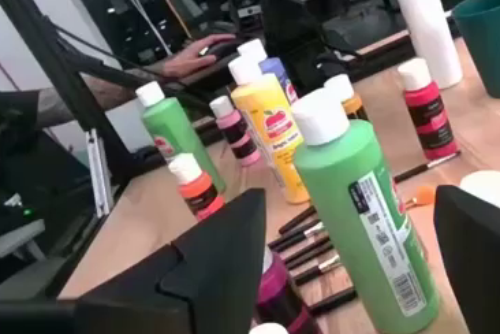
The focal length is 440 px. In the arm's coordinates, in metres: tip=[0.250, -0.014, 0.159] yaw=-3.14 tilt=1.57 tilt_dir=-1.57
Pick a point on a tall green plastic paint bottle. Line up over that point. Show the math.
Tall green plastic paint bottle: at (342, 167)
Where the gripper would land: below the picture
Gap right in the picture ≈ -0.016 m
Gap up in the picture ≈ 0.111 m
Picture right, in the arm's axes = (cos(yaw), sin(yaw)) = (cos(-3.14), sin(-3.14)) = (-1.000, -0.002)
Picture up, in the arm's axes = (-sin(yaw), cos(yaw)) = (0.002, -1.000)
Move = gap right × picture right + gap up × picture up = -0.016 × (-1.000, -0.002) + 0.111 × (0.002, -1.000) = (0.016, -0.111) m
Target = tip + move = (0.250, -0.014) + (0.016, -0.111) = (0.266, -0.125) m
Length of the move = √(0.016² + (-0.111)²) = 0.112 m
Lined up before moving (within 0.02 m)? 0.112 ≥ 0.02, so no
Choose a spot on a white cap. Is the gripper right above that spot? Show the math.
White cap: at (317, 110)
Where the gripper would land: below the picture
Gap right in the picture ≈ -0.017 m
Gap up in the picture ≈ 0.121 m
Picture right, in the arm's axes = (cos(yaw), sin(yaw)) = (cos(-3.14), sin(-3.14)) = (-1.000, -0.002)
Picture up, in the arm's axes = (-sin(yaw), cos(yaw)) = (0.002, -1.000)
Move = gap right × picture right + gap up × picture up = -0.017 × (-1.000, -0.002) + 0.121 × (0.002, -1.000) = (0.017, -0.121) m
Target = tip + move = (0.250, -0.014) + (0.017, -0.121) = (0.267, -0.135) m
Length of the move = √(0.017² + (-0.121)²) = 0.122 m
Lined up (within 0.02 m)? 0.122 ≥ 0.02, so no
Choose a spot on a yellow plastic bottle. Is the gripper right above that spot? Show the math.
Yellow plastic bottle: at (260, 100)
Where the gripper would land: below the picture
Gap right in the picture ≈ -0.091 m
Gap up in the picture ≈ 0.313 m
Picture right, in the arm's axes = (cos(yaw), sin(yaw)) = (cos(-3.14), sin(-3.14)) = (-1.000, -0.002)
Picture up, in the arm's axes = (-sin(yaw), cos(yaw)) = (0.002, -1.000)
Move = gap right × picture right + gap up × picture up = -0.091 × (-1.000, -0.002) + 0.313 × (0.002, -1.000) = (0.092, -0.313) m
Target = tip + move = (0.250, -0.014) + (0.092, -0.313) = (0.342, -0.327) m
Length of the move = √(0.092² + (-0.313)²) = 0.326 m
Lined up (within 0.02 m)? 0.326 ≥ 0.02, so no
